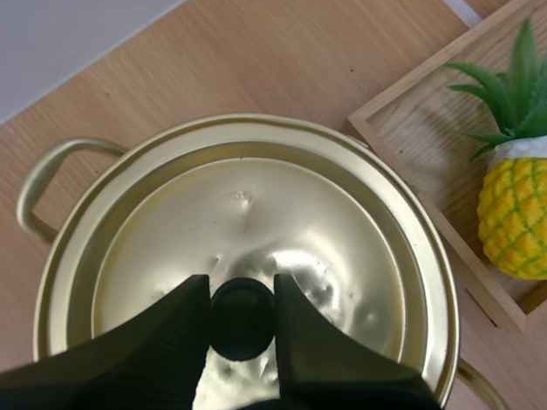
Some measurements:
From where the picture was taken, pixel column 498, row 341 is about 211 millimeters away.
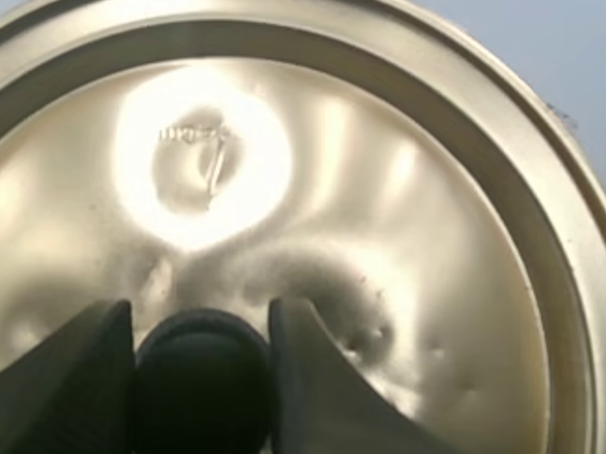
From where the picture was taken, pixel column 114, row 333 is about 113 millimeters away.
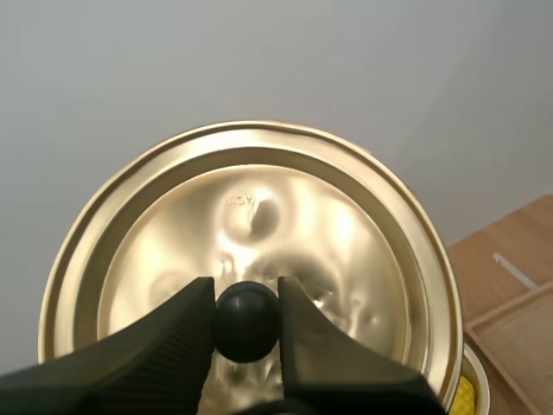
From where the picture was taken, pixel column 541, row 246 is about 588 millimeters away.
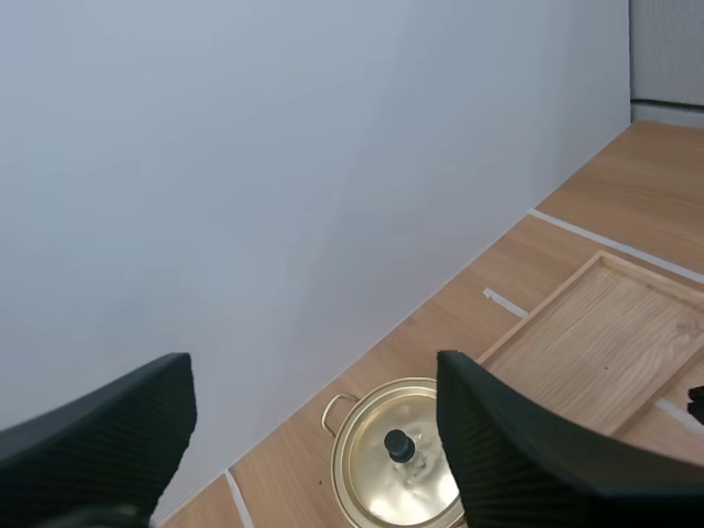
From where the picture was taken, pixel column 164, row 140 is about 389 millimeters away.
